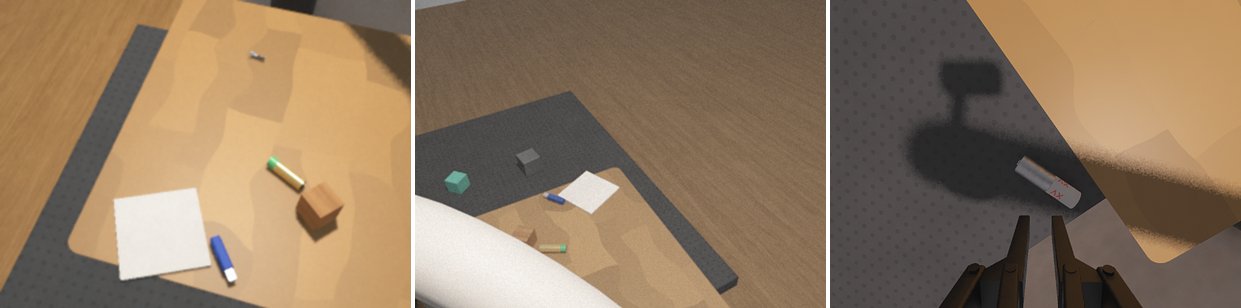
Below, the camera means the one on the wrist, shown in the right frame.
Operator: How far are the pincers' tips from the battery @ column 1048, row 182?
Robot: 6.0 cm
